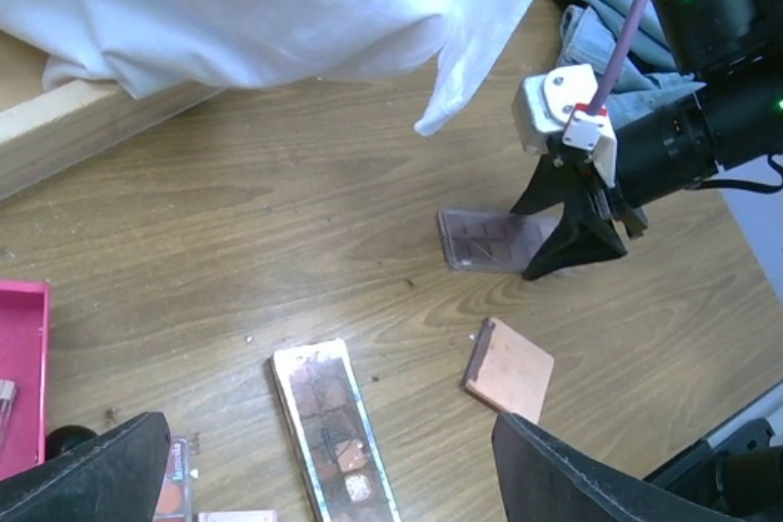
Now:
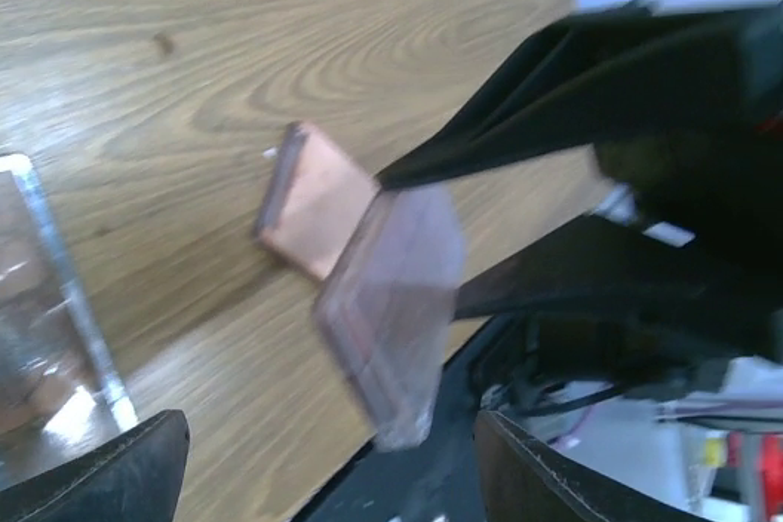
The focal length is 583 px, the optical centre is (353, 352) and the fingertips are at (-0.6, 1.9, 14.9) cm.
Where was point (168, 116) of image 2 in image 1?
[411, 319]
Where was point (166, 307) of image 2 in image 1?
[408, 424]
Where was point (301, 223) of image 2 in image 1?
[493, 377]
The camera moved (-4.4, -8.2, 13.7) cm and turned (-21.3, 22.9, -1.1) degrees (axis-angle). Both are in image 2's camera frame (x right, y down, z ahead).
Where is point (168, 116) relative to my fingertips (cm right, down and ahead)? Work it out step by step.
Match in image 1: (411, 319)
Lens distortion: small
With the camera's turn undone = (411, 319) rotated by (21.3, -22.9, 1.1) degrees = (166, 75)
Shift in y = 75 − 116 = -41 px
Pixels from centre = 75 − 352 = -277 px
Depth = (focal length × move down − pixels from centre × move ahead) ÷ shift = (583 × (-8.2) − (-277) × 13.7) ÷ (-41) = (-4780.6 − (-3794.9)) ÷ (-41) = -985.7 ÷ (-41) = 24.0 cm
Right of the camera ≈ -7.7 cm
Down from the camera ≈ -9.9 cm
Offset = (right, down, depth) − fingertips = (-7.7, -9.9, 24.0) − (-0.6, 1.9, 14.9) = (-7.1, -11.8, 9.1) cm
Between the fingers? no
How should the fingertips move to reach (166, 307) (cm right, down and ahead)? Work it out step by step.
Match in image 1: (408, 424)
Lens distortion: small
With the camera's turn undone = (408, 424) rotated by (21.3, -22.9, 1.1) degrees = (165, 198)
Shift in y = 198 − 307 = -109 px
Pixels from centre = 198 − 352 = -154 px
Depth = (focal length × move down − pixels from centre × move ahead) ÷ shift = (583 × (-8.2) − (-154) × 13.7) ÷ (-109) = (-4780.6 − (-2109.8)) ÷ (-109) = -2670.8 ÷ (-109) = 24.5 cm
Right of the camera = (x − centre x) × depth ÷ focal length = (166 − 353) × 24.5 ÷ 583 = -7.9 cm
Down from the camera = (y − centre y) × depth ÷ focal length = (307 − 352) × 24.5 ÷ 583 = -1.9 cm
Offset = (right, down, depth) − fingertips = (-7.9, -1.9, 24.5) − (-0.6, 1.9, 14.9) = (-7.3, -3.8, 9.6) cm
Between the fingers? no
